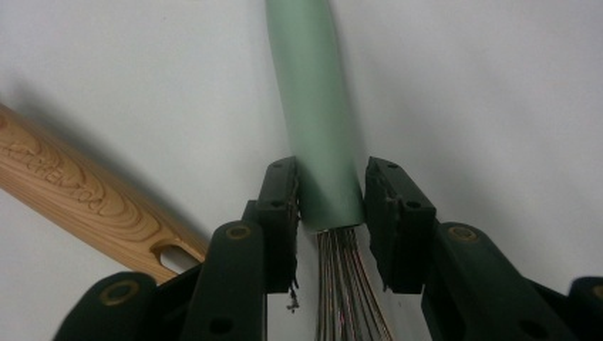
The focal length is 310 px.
additional distance the surface at x=400, y=76 beyond the surface at x=316, y=84: 3.7 cm
additional distance the surface at x=248, y=142 beyond the surface at x=428, y=263: 5.3 cm
true distance the surface at x=400, y=76 to the surface at x=428, y=263: 8.6 cm
the surface at x=545, y=36 distance from viewpoint: 13.4 cm
range to the surface at x=113, y=128: 12.8 cm
range to the surface at x=425, y=135: 12.8 cm
distance from the surface at x=425, y=135 to the surface at x=316, y=84: 5.9 cm
